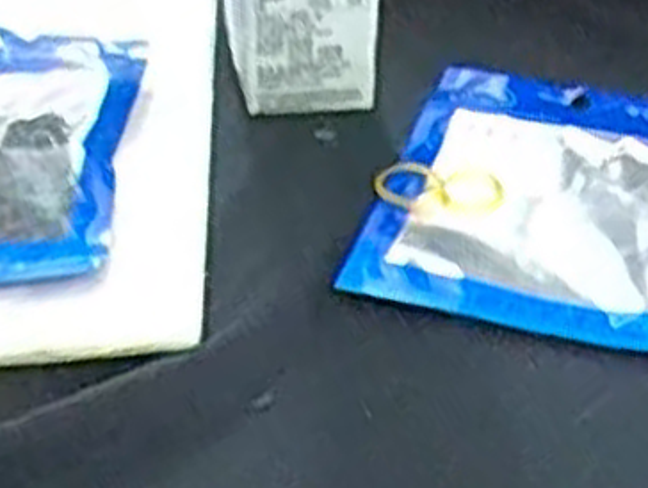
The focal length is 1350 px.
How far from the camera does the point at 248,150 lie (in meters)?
0.421

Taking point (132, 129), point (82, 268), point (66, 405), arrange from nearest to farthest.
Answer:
point (66, 405)
point (82, 268)
point (132, 129)

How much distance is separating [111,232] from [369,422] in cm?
8.4

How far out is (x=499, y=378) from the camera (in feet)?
1.105

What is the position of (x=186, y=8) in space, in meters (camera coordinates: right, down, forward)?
(-0.057, -0.098, 0.570)

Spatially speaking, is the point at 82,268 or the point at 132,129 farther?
the point at 132,129

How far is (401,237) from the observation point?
377 mm

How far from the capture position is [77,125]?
0.404 meters

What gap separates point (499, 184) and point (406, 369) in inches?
3.38

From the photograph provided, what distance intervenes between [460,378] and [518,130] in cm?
11.4

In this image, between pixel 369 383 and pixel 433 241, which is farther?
pixel 433 241

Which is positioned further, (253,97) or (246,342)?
(253,97)

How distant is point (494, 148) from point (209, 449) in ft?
0.486

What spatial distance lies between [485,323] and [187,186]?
10.1cm

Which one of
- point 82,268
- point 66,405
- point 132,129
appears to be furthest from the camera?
point 132,129

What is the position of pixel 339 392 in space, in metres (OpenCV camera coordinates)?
(0.004, 0.037, 0.337)

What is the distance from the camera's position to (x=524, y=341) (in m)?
0.342

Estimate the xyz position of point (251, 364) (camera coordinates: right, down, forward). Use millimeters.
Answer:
(-17, 29, 334)

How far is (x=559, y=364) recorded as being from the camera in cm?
33.9

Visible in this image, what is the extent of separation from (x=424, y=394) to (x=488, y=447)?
0.021m

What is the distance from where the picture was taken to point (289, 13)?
16.21 inches

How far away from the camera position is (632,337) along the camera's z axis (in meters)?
0.342

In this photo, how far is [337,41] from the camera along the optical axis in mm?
422
